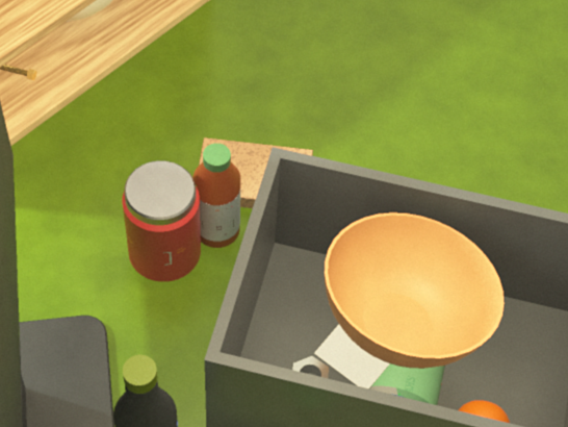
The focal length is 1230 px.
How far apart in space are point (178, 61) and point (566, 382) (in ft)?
2.070

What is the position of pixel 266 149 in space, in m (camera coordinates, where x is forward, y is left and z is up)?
(1.480, 0.021, 0.077)

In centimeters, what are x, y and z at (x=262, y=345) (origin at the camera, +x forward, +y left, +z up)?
(135.4, 2.4, -14.6)

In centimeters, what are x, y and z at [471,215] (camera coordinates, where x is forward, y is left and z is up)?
(128.9, -19.7, -0.2)

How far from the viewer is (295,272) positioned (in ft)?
4.620

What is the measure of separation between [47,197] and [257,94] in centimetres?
29.8

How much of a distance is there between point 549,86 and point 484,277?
416 mm

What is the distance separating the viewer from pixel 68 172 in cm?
147.6

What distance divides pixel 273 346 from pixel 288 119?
32.1 centimetres

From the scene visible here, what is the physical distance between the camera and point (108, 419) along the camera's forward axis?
129.0cm

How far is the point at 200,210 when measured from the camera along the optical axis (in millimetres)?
1374

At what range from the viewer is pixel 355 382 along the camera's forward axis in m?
1.252

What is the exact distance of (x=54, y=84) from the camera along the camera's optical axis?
60.38 inches

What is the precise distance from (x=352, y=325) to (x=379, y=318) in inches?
4.05

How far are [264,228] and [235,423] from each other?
0.205 m

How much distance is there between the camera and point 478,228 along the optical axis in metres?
1.306

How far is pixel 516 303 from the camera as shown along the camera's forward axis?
139.7 centimetres

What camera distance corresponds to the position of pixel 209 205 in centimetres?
135.4
